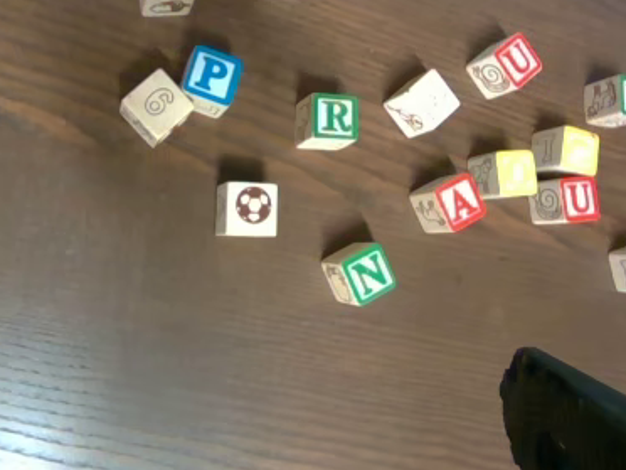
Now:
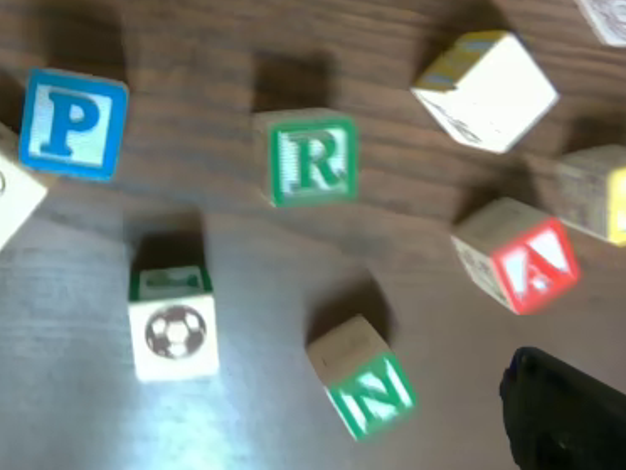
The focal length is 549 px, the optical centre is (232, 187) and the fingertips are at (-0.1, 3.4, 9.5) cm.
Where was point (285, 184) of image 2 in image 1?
[319, 126]
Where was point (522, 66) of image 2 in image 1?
[441, 85]
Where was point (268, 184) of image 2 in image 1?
[310, 127]
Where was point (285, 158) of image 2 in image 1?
[321, 112]
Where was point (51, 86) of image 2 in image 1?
[205, 53]
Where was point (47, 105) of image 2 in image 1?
[202, 62]
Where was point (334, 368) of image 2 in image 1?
[343, 256]
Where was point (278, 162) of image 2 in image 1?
[317, 114]
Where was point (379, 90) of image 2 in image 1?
[365, 103]
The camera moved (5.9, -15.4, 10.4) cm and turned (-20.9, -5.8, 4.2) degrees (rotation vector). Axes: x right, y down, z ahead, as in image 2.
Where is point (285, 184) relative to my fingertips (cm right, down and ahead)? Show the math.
In image 1: (319, 126)
Lens distortion: small
Without the rotation = (319, 126) rotated by (20.9, 5.8, -4.2) degrees = (379, -110)
Shift in y = -110 - 184 = -294 px
Pixels from centre = -110 - 187 = -297 px
Depth = (focal length * move down - pixels from centre * move ahead) / shift = (549 * (-15.4) - (-297) * 10.4) / (-294) = (-8454.6 - (-3088.8)) / (-294) = -5365.8 / (-294) = 18.3 cm
Right of the camera = (x - centre x) * depth / focal length = (285 - 232) * 18.3 / 549 = 1.8 cm
Down from the camera = (y - centre y) * depth / focal length = (184 - 187) * 18.3 / 549 = -0.1 cm
From the fingertips = (right, down, depth) - fingertips = (1.8, -0.1, 18.3) - (-0.1, 3.4, 9.5) = (1.9, -3.5, 8.8) cm
Would closing now pinch that exact spot? no
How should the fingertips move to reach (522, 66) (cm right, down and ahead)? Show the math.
In image 1: (441, 85)
Lens distortion: small
Without the rotation = (441, 85) rotated by (20.9, 5.8, -4.2) degrees = (531, -183)
Shift in y = -183 - 66 = -249 px
Pixels from centre = -183 - 187 = -370 px
Depth = (focal length * move down - pixels from centre * move ahead) / shift = (549 * (-15.4) - (-370) * 10.4) / (-249) = (-8454.6 - (-3848)) / (-249) = -4606.6 / (-249) = 18.5 cm
Right of the camera = (x - centre x) * depth / focal length = (522 - 232) * 18.5 / 549 = 9.8 cm
Down from the camera = (y - centre y) * depth / focal length = (66 - 187) * 18.5 / 549 = -4.1 cm
From the fingertips = (right, down, depth) - fingertips = (9.8, -4.1, 18.5) - (-0.1, 3.4, 9.5) = (9.9, -7.5, 9.0) cm
Would closing now pinch that exact spot? no
